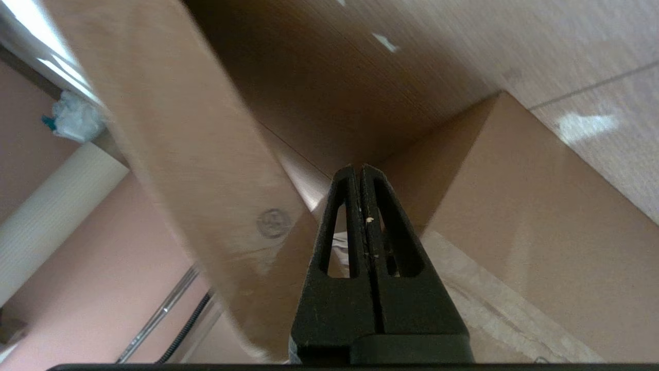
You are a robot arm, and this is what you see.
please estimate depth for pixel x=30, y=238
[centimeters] Looks like 99.1 cm.
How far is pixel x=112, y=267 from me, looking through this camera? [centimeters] Maybe 121.8 cm.
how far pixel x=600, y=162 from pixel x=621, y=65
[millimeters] Roughly 54 mm.
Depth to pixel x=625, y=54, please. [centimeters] Depth: 12.0 cm.
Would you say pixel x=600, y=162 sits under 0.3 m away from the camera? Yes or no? Yes.
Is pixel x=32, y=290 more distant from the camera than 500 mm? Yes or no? Yes.
